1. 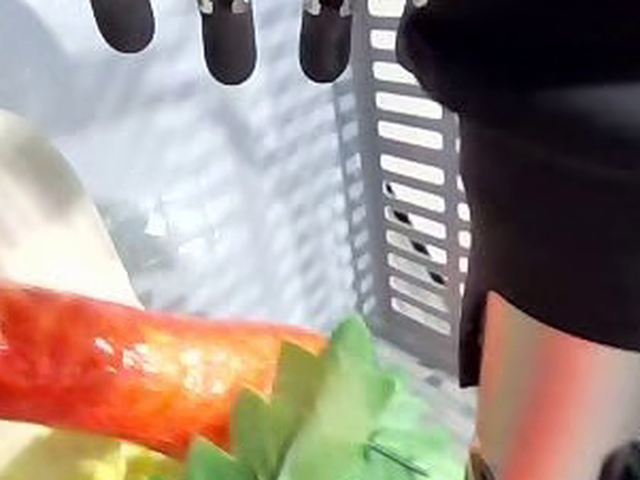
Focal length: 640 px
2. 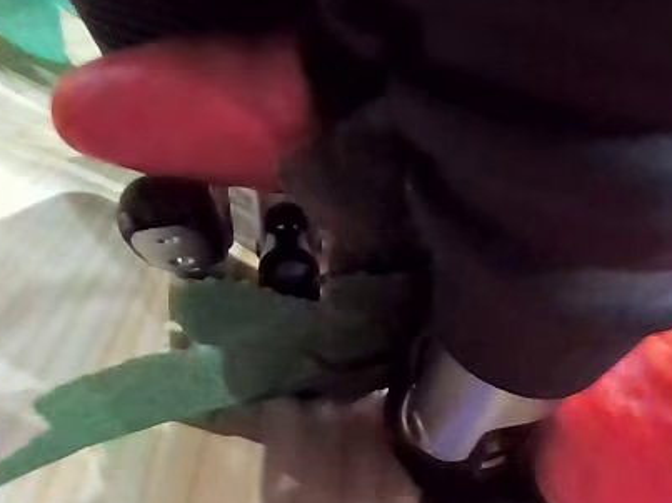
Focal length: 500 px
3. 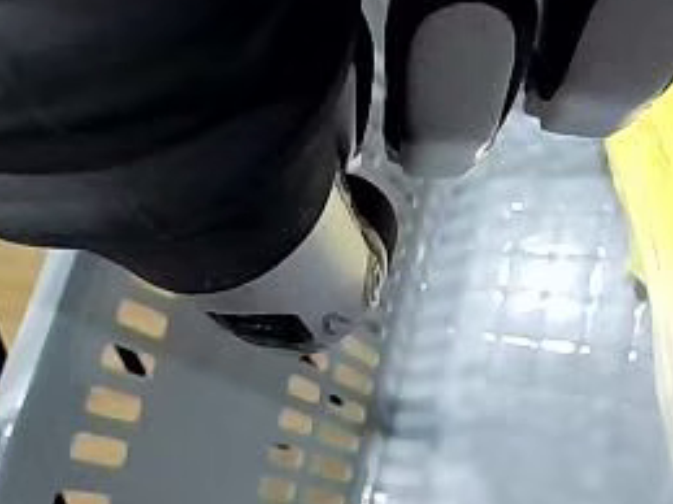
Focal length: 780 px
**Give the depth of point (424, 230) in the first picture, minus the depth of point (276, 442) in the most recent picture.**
52 millimeters

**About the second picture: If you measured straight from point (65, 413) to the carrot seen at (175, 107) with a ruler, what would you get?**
Approx. 53 millimeters

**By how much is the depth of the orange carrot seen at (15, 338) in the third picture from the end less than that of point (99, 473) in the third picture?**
76 millimeters

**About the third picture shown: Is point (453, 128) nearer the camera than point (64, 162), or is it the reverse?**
Point (64, 162)

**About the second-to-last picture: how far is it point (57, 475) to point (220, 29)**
Approx. 69 millimeters

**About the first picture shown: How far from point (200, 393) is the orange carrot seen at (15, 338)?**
Approx. 46 millimeters

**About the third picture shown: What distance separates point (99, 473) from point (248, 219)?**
Approx. 178 millimeters

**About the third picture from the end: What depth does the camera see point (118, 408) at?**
Approx. 163 millimeters

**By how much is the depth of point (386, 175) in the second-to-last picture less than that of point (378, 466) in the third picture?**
261 millimeters

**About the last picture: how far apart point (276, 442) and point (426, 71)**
Approx. 223 millimeters

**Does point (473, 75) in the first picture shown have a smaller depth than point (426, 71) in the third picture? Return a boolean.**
True

